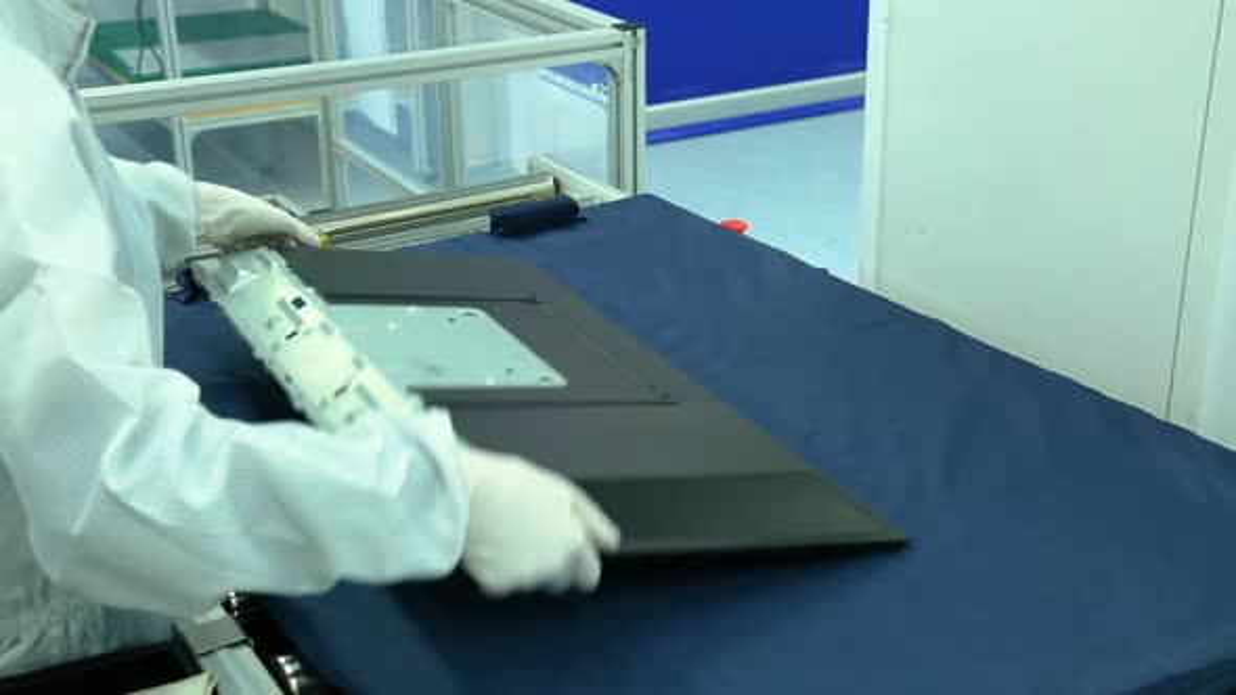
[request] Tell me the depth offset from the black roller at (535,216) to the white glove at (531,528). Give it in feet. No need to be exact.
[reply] -3 feet.
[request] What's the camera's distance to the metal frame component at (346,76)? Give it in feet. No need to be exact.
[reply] 10 feet.
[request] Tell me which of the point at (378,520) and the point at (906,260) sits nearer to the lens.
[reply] The point at (378,520).
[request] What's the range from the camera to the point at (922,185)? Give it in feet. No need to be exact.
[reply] 10 feet.
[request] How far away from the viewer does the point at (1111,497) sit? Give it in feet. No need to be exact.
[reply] 8 feet.
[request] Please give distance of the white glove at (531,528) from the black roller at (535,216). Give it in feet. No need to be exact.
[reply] 4 feet.
